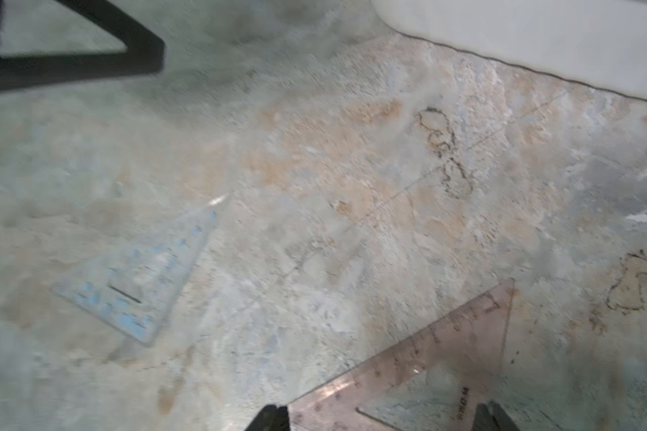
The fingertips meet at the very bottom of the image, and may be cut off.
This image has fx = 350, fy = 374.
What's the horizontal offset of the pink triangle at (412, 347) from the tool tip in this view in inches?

0.6 right

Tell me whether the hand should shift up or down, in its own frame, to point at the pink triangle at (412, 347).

down

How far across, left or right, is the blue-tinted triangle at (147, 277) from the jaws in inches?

5.0 left

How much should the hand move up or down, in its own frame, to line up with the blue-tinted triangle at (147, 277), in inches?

0.9 down

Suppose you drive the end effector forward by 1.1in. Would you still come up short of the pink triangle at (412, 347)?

yep

